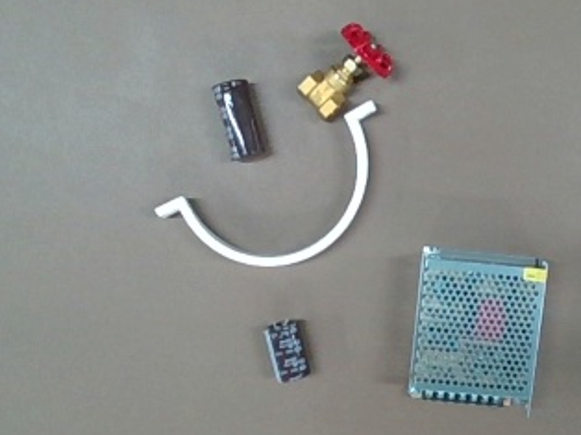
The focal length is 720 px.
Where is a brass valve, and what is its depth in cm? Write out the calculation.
Position in the image: (324, 87)
Edge pixels: (311, 102), (375, 43)
Size in the image = √((375 - 311)² + (102 - 43)²) = 87 px
Real size ≈ 6.9 cm
Distance from the camera = focal length · real size / size in the image = 720 · 6.9 / 87 = 57.1 cm
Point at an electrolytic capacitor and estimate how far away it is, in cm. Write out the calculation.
Position in the image: (234, 95)
Edge pixels: (229, 82), (251, 159)
Size in the image = √((251 - 229)² + (159 - 82)²) = 80 px
Real size ≈ 6.3 cm
Distance from the camera = focal length · real size / size in the image = 720 · 6.3 / 80 = 56.7 cm
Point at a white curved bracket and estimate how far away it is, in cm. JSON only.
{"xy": [176, 206], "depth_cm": 58.2}
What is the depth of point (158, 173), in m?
0.60
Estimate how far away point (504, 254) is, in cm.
61.4
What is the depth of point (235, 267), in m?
0.61
